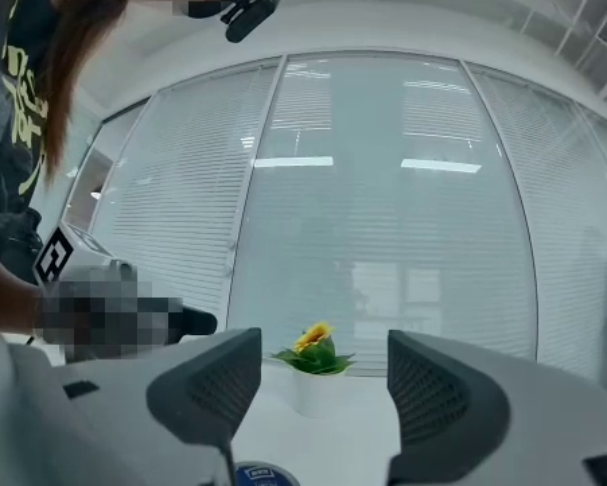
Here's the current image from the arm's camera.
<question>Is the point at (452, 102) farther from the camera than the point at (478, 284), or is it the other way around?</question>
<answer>the point at (452, 102)</answer>
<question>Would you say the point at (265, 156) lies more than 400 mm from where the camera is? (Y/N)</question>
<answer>Y</answer>
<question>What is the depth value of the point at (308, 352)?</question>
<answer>352 mm</answer>
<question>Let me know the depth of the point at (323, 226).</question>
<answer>673 mm</answer>
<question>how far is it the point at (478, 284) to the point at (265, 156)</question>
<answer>919 mm</answer>
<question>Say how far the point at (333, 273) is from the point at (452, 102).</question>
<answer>984 mm</answer>
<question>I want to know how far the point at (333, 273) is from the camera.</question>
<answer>630 mm</answer>
